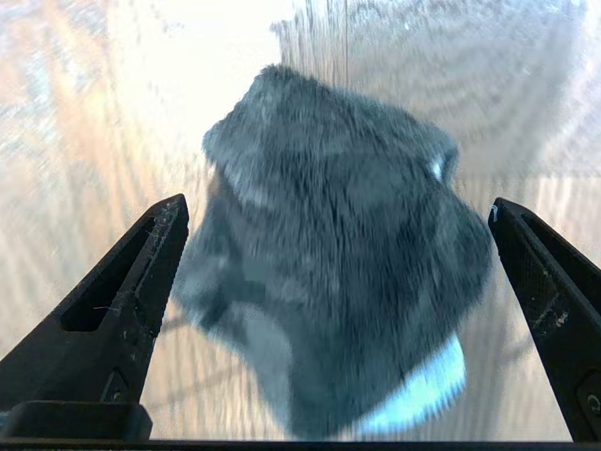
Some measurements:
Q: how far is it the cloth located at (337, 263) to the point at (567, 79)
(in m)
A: Roughly 0.114 m.
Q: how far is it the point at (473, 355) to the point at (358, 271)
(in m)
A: Roughly 0.110 m.
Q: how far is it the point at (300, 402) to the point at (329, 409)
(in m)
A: Roughly 0.012 m.
